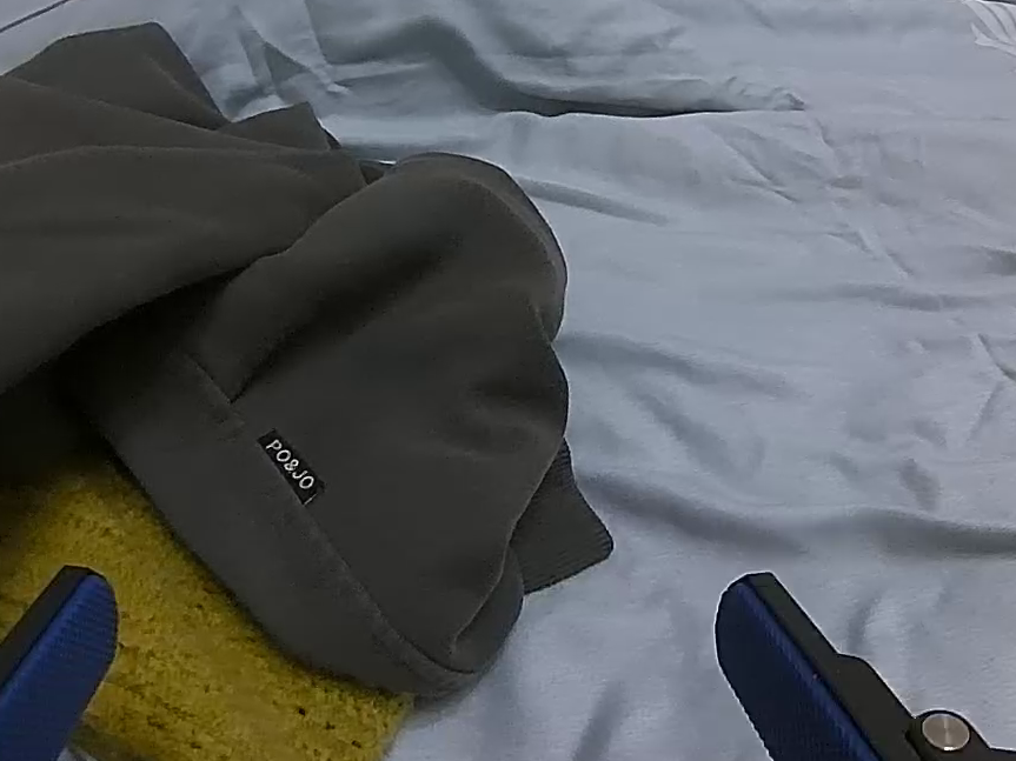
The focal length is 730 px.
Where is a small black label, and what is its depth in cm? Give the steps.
Location: (292, 469)
Edge pixels: (268, 434), (314, 496)
Size in the image = sqrt((314 - 268)**2 + (496 - 434)**2) = 77 px
Actual size ~ 2.2 cm
Distance = focal length * actual size / size in the image = 730 * 2.2 / 77 = 20.9 cm
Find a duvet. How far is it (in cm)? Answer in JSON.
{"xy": [869, 299], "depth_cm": 26.9}
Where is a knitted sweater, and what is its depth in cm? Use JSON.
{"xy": [210, 663], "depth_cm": 16.8}
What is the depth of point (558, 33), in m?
0.370
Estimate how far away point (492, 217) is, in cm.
22.3
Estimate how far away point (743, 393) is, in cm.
25.5
